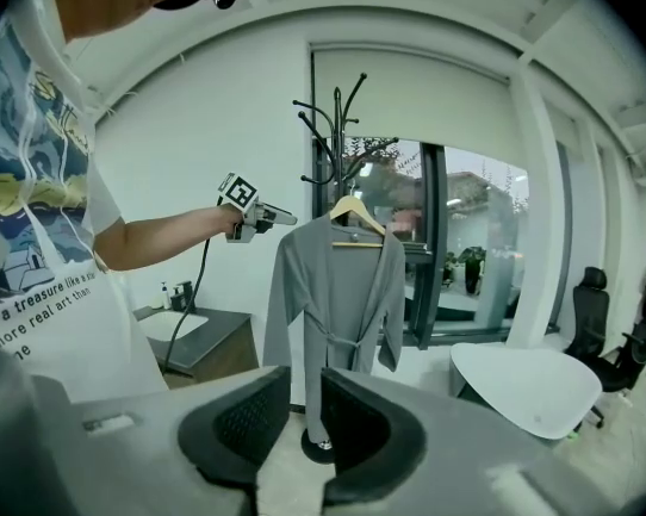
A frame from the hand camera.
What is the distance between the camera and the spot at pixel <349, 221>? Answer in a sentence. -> It's 59.0 cm away.
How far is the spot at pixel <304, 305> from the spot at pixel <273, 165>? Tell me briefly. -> Roughly 68.5 cm in a straight line.
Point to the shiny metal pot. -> There isn't a shiny metal pot in this view.
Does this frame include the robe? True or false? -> True
